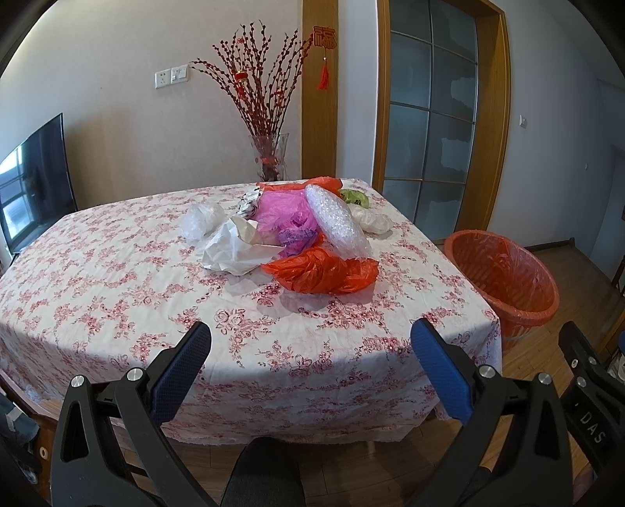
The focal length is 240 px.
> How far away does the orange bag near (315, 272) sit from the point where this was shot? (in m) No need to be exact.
0.26 meters
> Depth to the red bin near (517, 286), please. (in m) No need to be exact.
0.42 meters
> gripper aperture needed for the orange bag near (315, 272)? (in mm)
53 millimeters
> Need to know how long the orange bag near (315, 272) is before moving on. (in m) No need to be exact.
0.13 meters
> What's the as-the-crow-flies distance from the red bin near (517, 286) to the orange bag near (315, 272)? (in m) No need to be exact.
0.52 meters
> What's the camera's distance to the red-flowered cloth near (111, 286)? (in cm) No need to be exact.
27 centimeters
